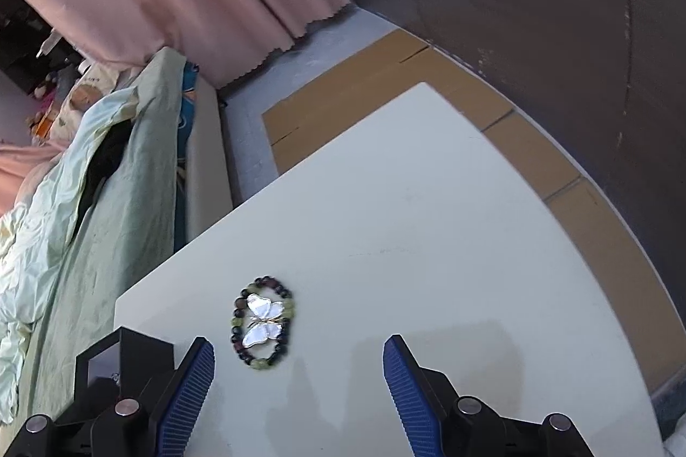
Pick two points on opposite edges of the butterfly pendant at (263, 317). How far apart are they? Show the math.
True size ≈ 3.5 cm
Edge pixels: (260, 343), (266, 297)
Apparent size = √((266 - 260)² + (343 - 297)²) = 46 px
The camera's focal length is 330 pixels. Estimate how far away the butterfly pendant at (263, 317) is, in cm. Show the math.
Distance = focal length · true size / apparent size = 330 · 3.5 / 46 = 25.1 cm
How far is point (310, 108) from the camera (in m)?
1.117
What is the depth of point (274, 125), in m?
1.199
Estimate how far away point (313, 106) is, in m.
1.114
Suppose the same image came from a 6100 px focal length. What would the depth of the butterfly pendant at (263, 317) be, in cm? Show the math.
Distance = focal length · true size / apparent size = 6100 · 3.5 / 46 = 464.1 cm
